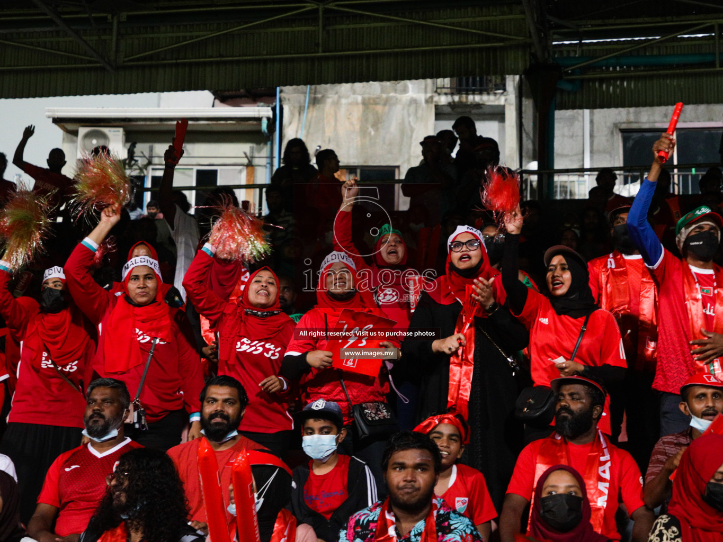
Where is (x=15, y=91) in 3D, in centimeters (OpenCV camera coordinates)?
(-395, -205, 1079)

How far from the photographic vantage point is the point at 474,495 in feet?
18.3

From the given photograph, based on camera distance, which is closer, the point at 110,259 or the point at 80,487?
the point at 80,487

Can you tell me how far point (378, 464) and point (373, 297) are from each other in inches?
55.1

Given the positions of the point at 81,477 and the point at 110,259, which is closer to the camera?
the point at 81,477

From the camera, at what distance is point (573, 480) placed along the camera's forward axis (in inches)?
201

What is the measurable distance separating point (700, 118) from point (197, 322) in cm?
1451

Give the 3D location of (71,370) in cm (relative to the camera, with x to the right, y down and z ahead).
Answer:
(-218, 75, 710)

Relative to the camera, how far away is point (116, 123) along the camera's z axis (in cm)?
1980

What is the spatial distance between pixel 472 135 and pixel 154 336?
15.3 feet

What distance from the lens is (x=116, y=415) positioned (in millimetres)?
6131

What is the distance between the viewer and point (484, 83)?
2087cm

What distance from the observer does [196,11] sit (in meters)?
10.1

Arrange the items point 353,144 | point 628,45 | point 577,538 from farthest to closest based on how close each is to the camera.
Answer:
1. point 353,144
2. point 628,45
3. point 577,538

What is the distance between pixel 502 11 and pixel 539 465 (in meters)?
5.69

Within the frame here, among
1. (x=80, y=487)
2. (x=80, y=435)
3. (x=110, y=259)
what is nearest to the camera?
(x=80, y=487)

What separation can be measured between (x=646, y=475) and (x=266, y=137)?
1561 cm

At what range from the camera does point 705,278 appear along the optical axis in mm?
6241

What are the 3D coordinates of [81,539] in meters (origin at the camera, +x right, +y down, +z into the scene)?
(-1.57, 1.50, 5.29)

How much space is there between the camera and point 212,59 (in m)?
10.3

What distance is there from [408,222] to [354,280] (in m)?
1.88

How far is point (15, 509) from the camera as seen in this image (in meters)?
5.64

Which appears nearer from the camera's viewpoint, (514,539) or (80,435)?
(514,539)
